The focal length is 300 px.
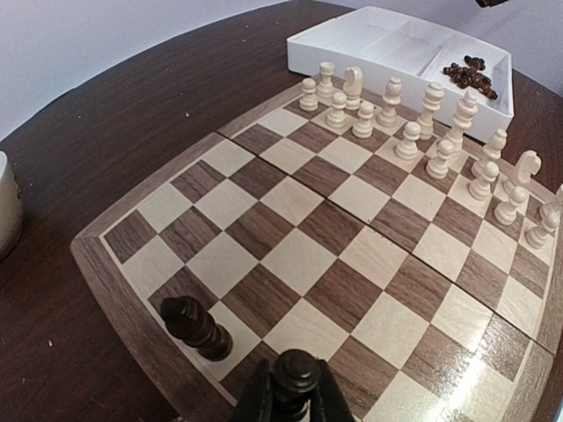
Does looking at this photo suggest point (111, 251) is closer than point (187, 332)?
No

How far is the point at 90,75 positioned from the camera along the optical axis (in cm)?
41.0

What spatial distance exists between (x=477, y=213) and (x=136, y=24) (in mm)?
601

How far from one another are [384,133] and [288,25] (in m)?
0.388

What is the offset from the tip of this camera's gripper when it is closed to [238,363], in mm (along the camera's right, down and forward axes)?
(-25, 15, 34)

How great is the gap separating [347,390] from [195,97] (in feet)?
1.068

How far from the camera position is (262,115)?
0.239 metres

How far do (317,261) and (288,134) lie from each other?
111mm

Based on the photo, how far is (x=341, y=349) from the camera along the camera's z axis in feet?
0.426

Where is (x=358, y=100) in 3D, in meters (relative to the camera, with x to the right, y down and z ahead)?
(0.060, -0.104, 0.239)

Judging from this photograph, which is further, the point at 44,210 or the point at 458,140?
the point at 44,210

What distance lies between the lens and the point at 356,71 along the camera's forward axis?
215mm

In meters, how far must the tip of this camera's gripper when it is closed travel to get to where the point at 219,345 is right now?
0.041

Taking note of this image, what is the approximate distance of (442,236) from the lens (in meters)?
0.164

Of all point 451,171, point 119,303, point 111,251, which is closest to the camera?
point 119,303

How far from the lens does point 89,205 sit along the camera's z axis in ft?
0.727

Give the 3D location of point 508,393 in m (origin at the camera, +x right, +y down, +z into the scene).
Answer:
(0.113, 0.089, 0.105)

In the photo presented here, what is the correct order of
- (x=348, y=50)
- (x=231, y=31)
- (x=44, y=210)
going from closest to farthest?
(x=44, y=210) → (x=348, y=50) → (x=231, y=31)

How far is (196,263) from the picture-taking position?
16.0 centimetres

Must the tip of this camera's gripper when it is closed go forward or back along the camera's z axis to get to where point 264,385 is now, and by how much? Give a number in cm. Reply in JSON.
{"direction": "back", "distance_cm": 1.9}

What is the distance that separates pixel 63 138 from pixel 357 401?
0.407m

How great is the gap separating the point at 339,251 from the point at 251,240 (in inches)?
1.96

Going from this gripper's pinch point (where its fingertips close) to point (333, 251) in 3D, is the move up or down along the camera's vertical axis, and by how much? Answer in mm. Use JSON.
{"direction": "up", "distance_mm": 36}

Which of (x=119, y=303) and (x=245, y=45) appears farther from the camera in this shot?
(x=245, y=45)

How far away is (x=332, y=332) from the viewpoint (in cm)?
13.5

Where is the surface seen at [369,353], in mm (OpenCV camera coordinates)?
(38, 64, 128)

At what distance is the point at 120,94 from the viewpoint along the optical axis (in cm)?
34.0
